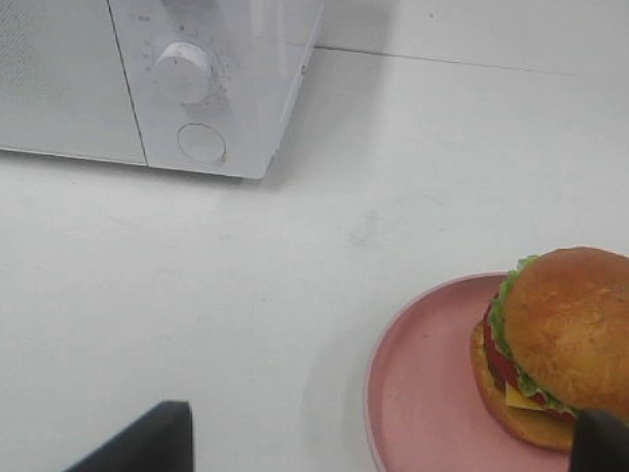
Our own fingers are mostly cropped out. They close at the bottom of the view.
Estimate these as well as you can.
- Is the gripper going to be short of the pink plate seen at (425, 424) even after moving 10 cm in the direction it points?
- yes
- What's the along-axis gap between the gripper tips and the burger seen at (586, 343) in cm?
- around 19.8 cm
- need to line the fingers up with the burger seen at (586, 343), which way, left or right?
- right
- What left-right shift would put the TCP in line with the pink plate seen at (425, 424) in cm?
- right: 2.6 cm
